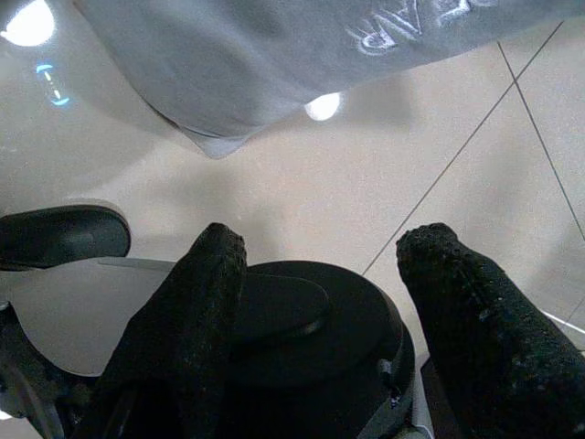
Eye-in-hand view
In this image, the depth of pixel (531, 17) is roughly 0.14m.
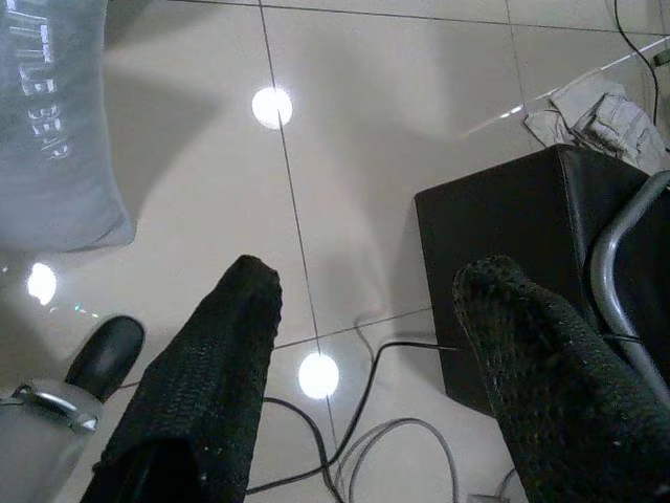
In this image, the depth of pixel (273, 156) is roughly 0.73m.
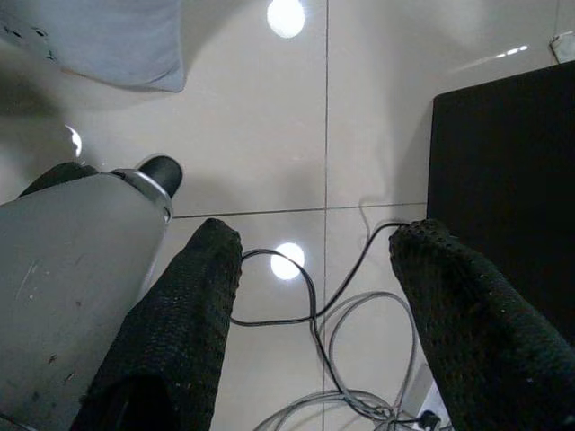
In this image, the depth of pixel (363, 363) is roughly 0.77m.
